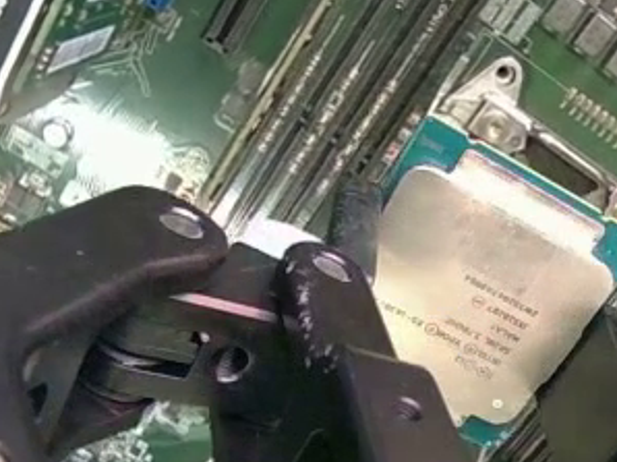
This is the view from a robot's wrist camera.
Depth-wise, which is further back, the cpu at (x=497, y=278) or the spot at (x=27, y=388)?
cpu at (x=497, y=278)
